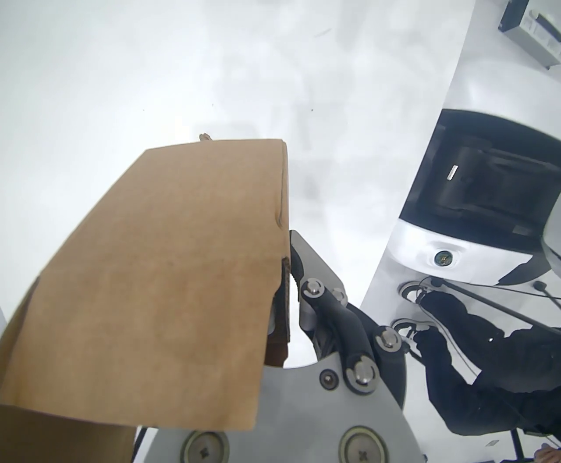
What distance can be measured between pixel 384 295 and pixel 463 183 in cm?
69.1

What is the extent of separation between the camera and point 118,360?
0.05 m

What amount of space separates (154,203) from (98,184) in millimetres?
243

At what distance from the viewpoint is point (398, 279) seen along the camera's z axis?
3.374ft

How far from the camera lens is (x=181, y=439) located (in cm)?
4.6

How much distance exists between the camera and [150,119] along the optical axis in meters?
0.21

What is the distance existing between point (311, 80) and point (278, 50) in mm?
42

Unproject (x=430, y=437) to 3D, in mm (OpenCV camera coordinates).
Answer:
(1177, 1676, 1525)

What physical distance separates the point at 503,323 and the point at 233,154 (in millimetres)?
1648

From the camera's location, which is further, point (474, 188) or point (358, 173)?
point (474, 188)

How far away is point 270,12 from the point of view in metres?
0.18

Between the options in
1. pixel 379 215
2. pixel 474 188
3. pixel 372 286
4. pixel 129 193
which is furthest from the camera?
pixel 372 286

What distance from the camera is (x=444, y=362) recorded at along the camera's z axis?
0.77 m

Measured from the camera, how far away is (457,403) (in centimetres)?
62.7

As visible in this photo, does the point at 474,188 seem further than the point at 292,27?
Yes

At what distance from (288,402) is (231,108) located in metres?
0.24

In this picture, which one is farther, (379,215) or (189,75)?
(379,215)

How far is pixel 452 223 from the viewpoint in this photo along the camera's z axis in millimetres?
571

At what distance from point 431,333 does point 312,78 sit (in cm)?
125.2

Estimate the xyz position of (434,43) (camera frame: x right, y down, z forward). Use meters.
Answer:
(0.150, -0.191, 0.193)

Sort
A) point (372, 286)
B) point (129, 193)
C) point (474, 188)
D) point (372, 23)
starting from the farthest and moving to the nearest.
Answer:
point (372, 286) > point (474, 188) > point (372, 23) > point (129, 193)

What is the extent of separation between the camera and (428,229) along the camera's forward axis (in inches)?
20.39

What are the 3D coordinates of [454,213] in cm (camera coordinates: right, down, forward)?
(49.8, -5.4, 59.9)
